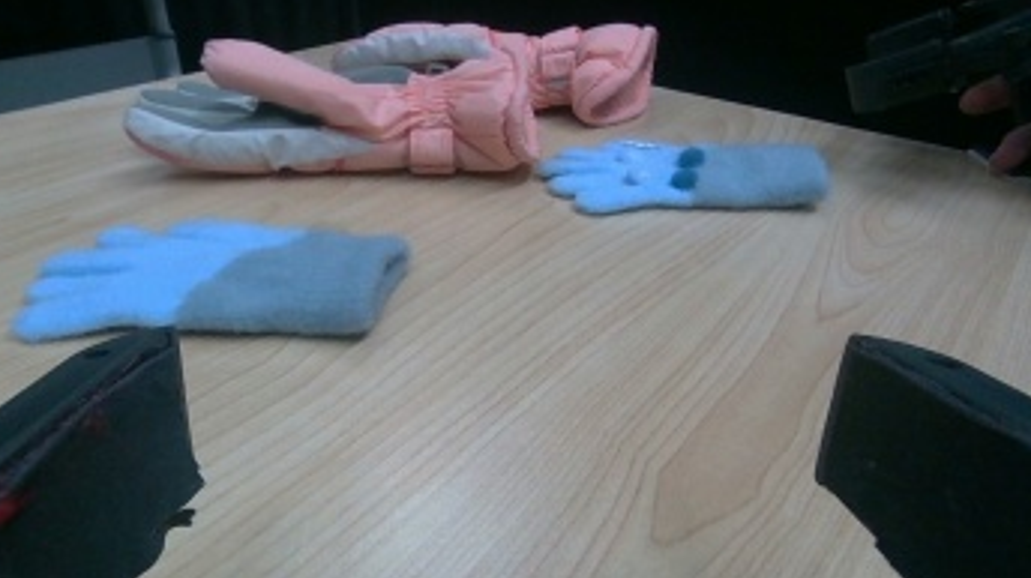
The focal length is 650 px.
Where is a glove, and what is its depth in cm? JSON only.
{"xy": [217, 277], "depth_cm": 23.1}
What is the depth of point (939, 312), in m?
0.239
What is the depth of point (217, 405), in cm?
19.3
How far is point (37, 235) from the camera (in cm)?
28.3
